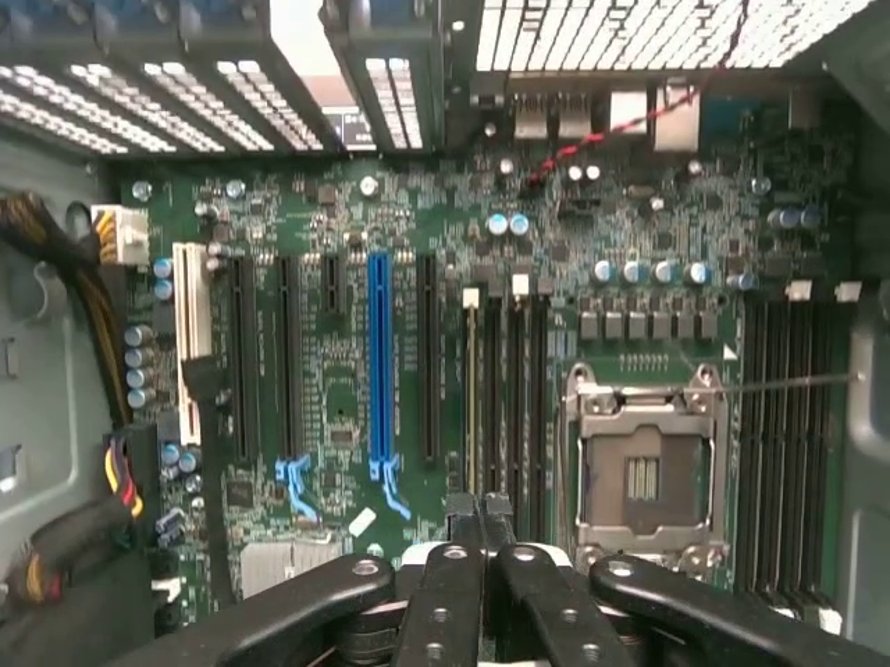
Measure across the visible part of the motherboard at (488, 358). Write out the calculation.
Physical size ~ 31.1 cm
Endpoints: (128, 377), (829, 341)
Size in the image = sqrt((829 - 128)**2 + (377 - 341)**2) = 702 px
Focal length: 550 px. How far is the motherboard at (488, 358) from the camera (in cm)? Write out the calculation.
Depth = focal length * physical size / size in the image = 550 * 31.1 / 702 = 24.4 cm
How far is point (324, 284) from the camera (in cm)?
23.5
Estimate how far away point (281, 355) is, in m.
0.240
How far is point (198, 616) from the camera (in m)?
0.256
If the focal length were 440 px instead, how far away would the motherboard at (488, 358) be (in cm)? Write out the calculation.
Depth = focal length * physical size / size in the image = 440 * 31.1 / 702 = 19.5 cm
